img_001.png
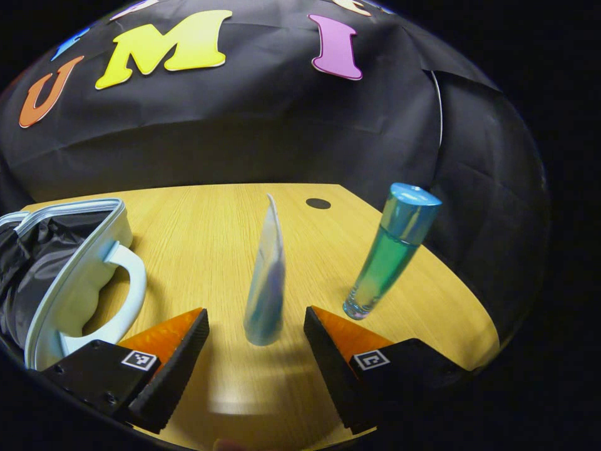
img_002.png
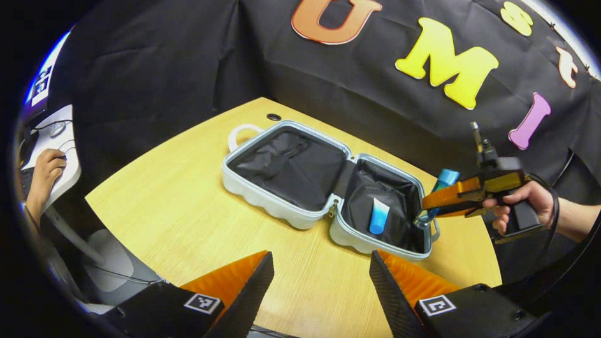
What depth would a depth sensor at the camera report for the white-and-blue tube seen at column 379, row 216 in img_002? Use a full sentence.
The distance from the camera to the white-and-blue tube seen at column 379, row 216 in img_002 is 38.4 centimetres.
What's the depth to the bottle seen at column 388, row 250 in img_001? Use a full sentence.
Judging by eye, the bottle seen at column 388, row 250 in img_001 is 12.9 centimetres from the camera.
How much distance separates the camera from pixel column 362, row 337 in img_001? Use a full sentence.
Seen from the camera, pixel column 362, row 337 in img_001 lies at a depth of 9.7 centimetres.
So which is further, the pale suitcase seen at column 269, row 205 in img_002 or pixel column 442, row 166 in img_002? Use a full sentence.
Of the pair the pale suitcase seen at column 269, row 205 in img_002 and pixel column 442, row 166 in img_002, the one farther out is pixel column 442, row 166 in img_002.
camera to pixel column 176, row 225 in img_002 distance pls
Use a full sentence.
Pixel column 176, row 225 in img_002 is at a depth of 26.4 centimetres.
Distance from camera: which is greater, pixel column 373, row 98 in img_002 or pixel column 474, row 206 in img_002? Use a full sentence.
Of pixel column 373, row 98 in img_002 and pixel column 474, row 206 in img_002, the more distant from the viewpoint is pixel column 373, row 98 in img_002.
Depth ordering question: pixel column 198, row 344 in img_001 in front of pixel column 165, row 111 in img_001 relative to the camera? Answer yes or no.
yes
